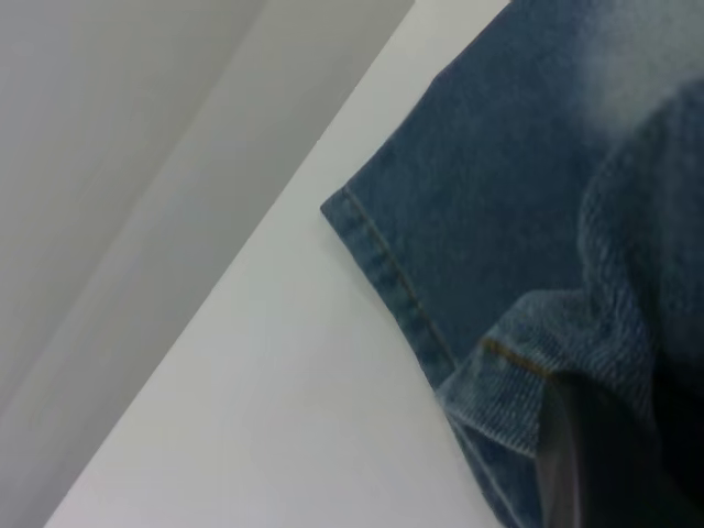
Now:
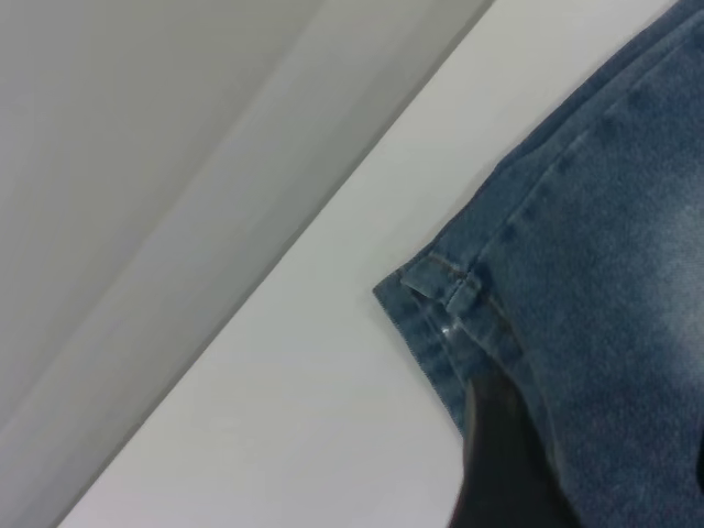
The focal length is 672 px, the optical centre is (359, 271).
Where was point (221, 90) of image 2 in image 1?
[186, 61]
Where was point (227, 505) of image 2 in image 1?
[218, 457]
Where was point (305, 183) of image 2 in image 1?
[278, 150]
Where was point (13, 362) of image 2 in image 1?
[11, 337]
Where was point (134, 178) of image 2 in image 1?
[110, 152]
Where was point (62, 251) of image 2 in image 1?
[47, 225]
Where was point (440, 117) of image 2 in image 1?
[396, 70]
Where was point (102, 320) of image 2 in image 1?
[94, 294]
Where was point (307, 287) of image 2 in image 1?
[282, 245]
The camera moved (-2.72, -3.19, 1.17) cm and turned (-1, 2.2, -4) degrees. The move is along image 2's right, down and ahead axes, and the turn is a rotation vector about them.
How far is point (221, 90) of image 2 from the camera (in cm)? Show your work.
In image 1: (186, 61)
Lens distortion: small
Without the rotation = (186, 61) rotated by (1, -2.2, 4) degrees = (173, 33)
Disparity in y = 33 - 90 = -57 px
Pixels from centre = 33 - 271 = -238 px
Depth = (focal length × move down - pixels from centre × move ahead) / disparity = (672 × (-3.19) - (-238) × 1.17) / (-57) = (-2143.68 - (-278.46)) / (-57) = -1865.22 / (-57) = 32.7 cm
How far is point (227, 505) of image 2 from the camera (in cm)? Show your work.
In image 1: (218, 457)
Lens distortion: small
Without the rotation = (218, 457) rotated by (1, -2.2, 4) degrees = (179, 435)
Disparity in y = 435 - 505 = -70 px
Pixels from centre = 435 - 271 = 164 px
Depth = (focal length × move down - pixels from centre × move ahead) / disparity = (672 × (-3.19) - 164 × 1.17) / (-70) = (-2143.68 - 191.88) / (-70) = -2335.56 / (-70) = 33.4 cm
